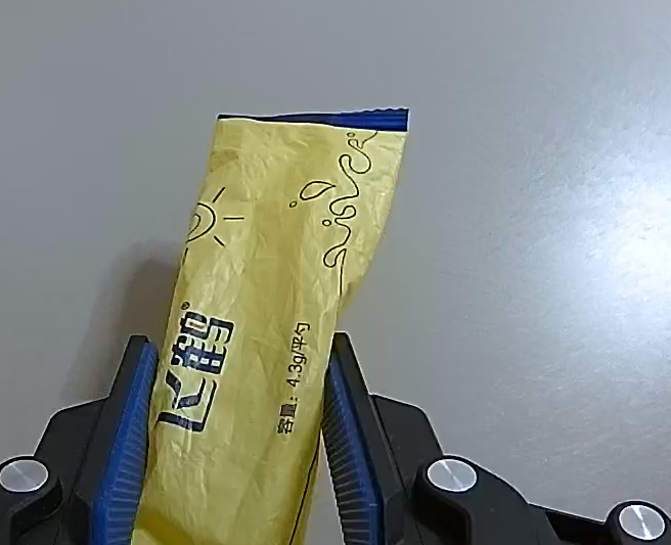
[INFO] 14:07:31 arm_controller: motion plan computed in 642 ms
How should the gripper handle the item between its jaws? Hold it with gentle, even pressure, since the thin wrapper could crumple or tear if squeezed hard.
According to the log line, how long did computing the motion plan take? Computing the motion plan took 642 ms.
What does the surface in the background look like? It is a plain, smooth grey surface with a slight sheen.
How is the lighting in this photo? Bright glare on the right side
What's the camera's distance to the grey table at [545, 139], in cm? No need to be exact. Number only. 21
